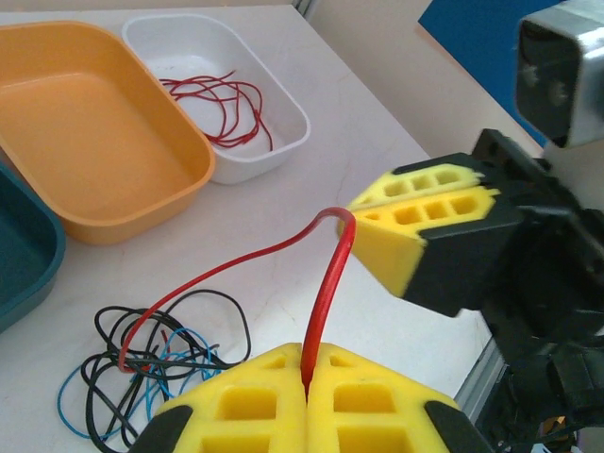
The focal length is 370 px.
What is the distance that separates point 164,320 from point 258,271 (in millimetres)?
115

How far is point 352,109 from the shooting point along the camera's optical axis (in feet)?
2.187

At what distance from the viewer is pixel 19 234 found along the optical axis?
0.327 m

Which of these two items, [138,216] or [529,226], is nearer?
[529,226]

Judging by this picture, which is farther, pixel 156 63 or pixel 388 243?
pixel 156 63

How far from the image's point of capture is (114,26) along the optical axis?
52.1cm

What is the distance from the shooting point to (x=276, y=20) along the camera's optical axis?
710 millimetres

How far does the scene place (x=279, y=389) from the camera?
0.070 meters

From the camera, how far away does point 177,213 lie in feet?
1.329

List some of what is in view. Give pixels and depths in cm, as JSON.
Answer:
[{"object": "white tray", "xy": [293, 132], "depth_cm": 51.0}, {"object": "orange tray", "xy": [94, 123], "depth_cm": 41.9}]

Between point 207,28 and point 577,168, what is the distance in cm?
51.3

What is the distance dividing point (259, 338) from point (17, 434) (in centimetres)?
20.1

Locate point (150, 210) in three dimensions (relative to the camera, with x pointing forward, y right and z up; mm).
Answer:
(331, -136, 13)

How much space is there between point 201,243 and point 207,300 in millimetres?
65

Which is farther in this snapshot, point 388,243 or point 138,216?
point 138,216

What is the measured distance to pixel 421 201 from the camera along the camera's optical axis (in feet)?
0.518

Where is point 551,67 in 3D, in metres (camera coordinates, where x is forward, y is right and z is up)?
(0.129, 0.088, 0.056)

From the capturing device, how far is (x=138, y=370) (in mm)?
311
